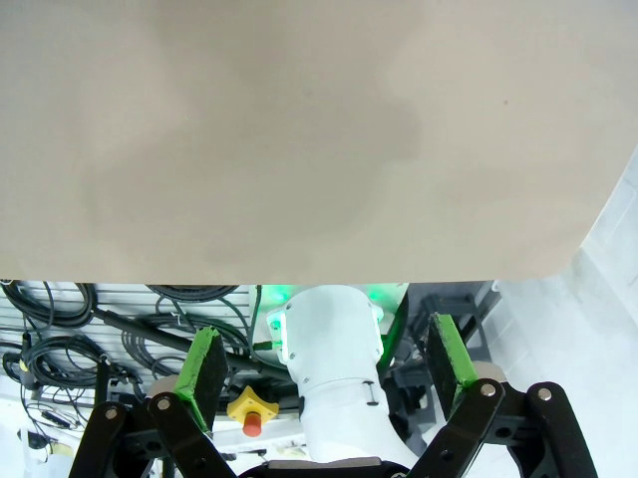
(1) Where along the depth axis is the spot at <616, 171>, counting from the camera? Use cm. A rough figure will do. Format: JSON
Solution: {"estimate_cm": 22}
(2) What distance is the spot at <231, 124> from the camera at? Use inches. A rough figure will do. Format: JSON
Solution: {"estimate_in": 8}
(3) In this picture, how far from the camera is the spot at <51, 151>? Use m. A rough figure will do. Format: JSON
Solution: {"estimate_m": 0.21}
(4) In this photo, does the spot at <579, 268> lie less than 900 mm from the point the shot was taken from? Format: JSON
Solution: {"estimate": false}
